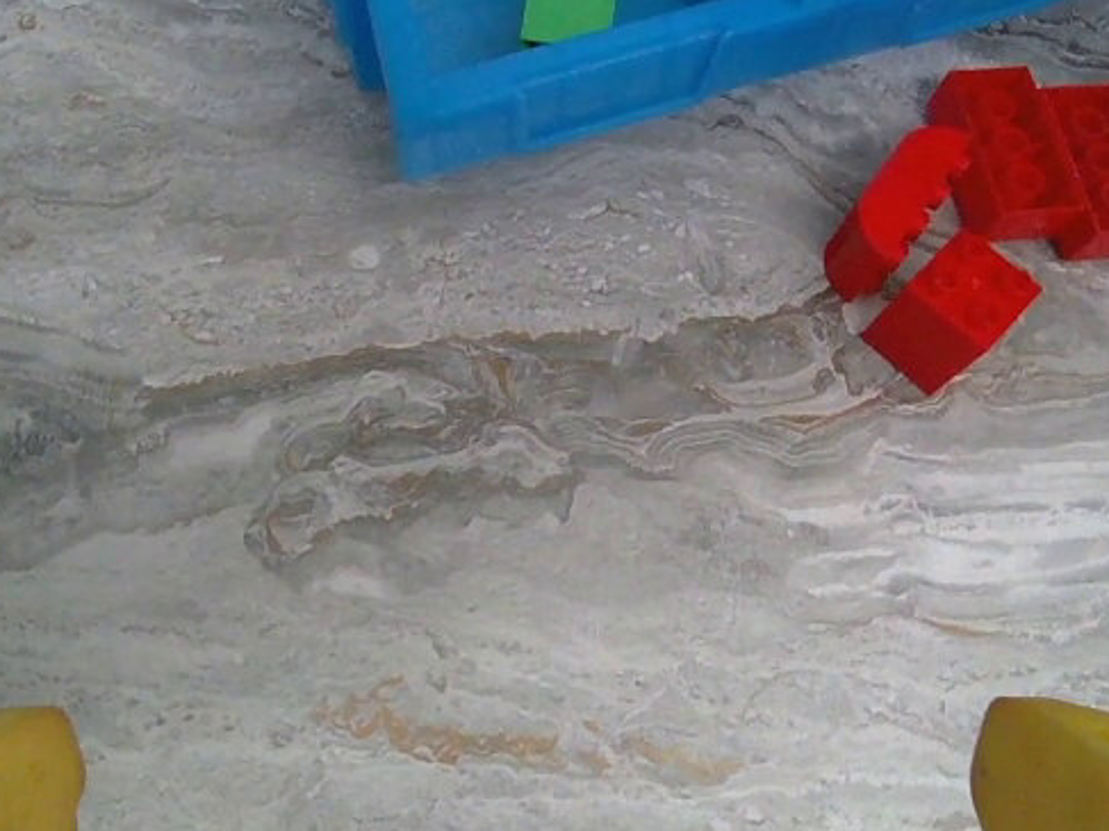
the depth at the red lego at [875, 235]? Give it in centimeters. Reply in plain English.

It's roughly 29.2 centimetres from the lens.

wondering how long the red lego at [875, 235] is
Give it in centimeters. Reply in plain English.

Best guess, 6.7 centimetres.

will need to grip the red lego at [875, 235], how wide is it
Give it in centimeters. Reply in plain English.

Just about 2.3 centimetres.

